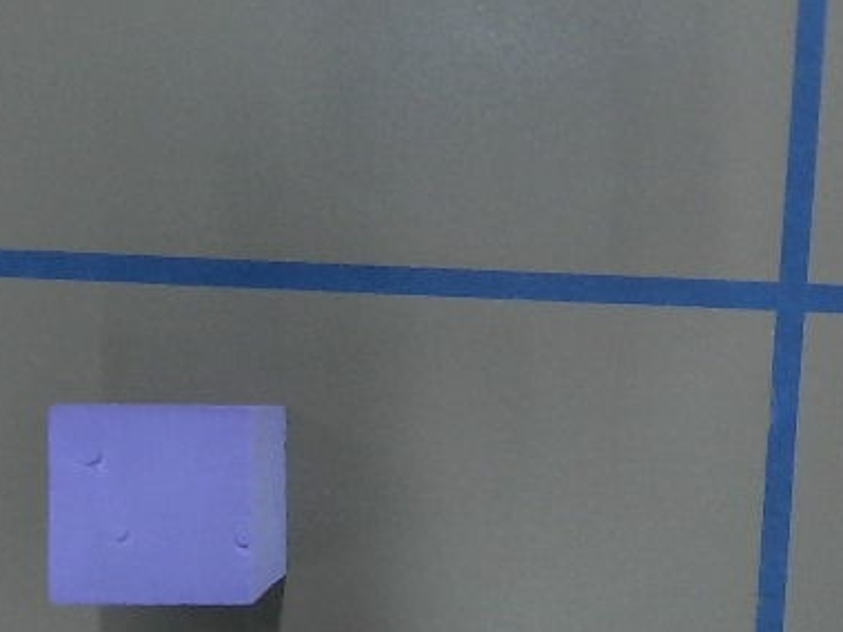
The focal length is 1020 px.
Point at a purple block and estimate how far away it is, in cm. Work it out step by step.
Pixel: (167, 491)
Edge pixels: (167, 404), (167, 604)
Span in the image = 604 - 404 = 200 px
True span ≈ 5.8 cm
Distance = focal length × true span / span in the image = 1020 × 5.8 / 200 = 29.6 cm
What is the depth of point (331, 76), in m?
0.36
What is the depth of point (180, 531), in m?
0.30
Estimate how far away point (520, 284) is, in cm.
36.3
